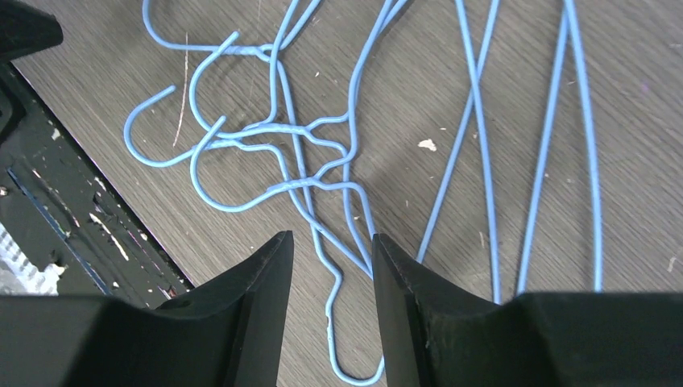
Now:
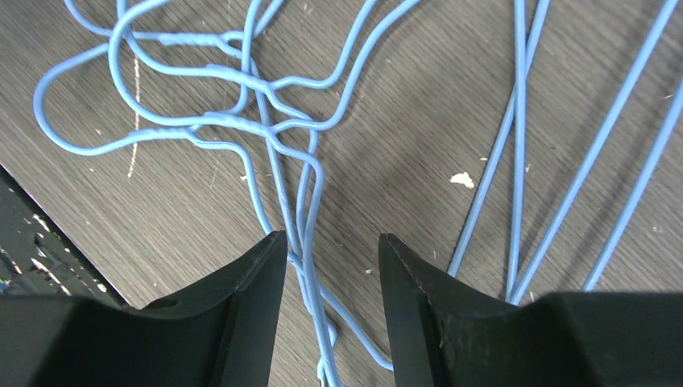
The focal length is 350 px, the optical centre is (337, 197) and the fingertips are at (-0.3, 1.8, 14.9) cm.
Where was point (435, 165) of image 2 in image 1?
[407, 134]
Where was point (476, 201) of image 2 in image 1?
[446, 170]
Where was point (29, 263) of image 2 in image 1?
[87, 217]
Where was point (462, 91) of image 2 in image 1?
[427, 79]
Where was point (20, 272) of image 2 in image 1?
[78, 226]
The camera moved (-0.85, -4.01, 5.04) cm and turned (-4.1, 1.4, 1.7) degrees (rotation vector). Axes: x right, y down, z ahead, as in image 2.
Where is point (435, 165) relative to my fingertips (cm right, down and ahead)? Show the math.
In image 1: (407, 134)
Lens distortion: small
Without the rotation = (407, 134) rotated by (4.1, -1.4, -1.7) degrees = (397, 106)
Disparity in y = 106 − 165 = -59 px
Pixels from centre = 106 − 197 = -91 px
Depth = (focal length × move down − pixels from centre × move ahead) / disparity = (350 × (-4.01) − (-91) × 5.04) / (-59) = (-1403.5 − (-458.64)) / (-59) = -944.86 / (-59) = 16.0 cm
Right of the camera = (x − centre x) × depth / focal length = (435 − 337) × 16.0 / 350 = 4.5 cm
Down from the camera = (y − centre y) × depth / focal length = (165 − 197) × 16.0 / 350 = -1.5 cm
From the fingertips = (right, down, depth) − fingertips = (4.5, -1.5, 16.0) − (-0.3, 1.8, 14.9) = (4.8, -3.3, 1.1) cm
Between the fingers? no
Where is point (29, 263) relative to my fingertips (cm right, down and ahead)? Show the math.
In image 1: (87, 217)
Lens distortion: small
Without the rotation = (87, 217) rotated by (4.1, -1.4, -1.7) degrees = (75, 200)
Disparity in y = 200 − 263 = -63 px
Pixels from centre = 200 − 197 = 3 px
Depth = (focal length × move down − pixels from centre × move ahead) / disparity = (350 × (-4.01) − 3 × 5.04) / (-63) = (-1403.5 − 15.12) / (-63) = -1418.62 / (-63) = 22.5 cm
Right of the camera ≈ -20.1 cm
Down from the camera ≈ 4.3 cm
From the fingertips = (right, down, depth) − fingertips = (-20.1, 4.3, 22.5) − (-0.3, 1.8, 14.9) = (-19.8, 2.5, 7.6) cm
Between the fingers? no
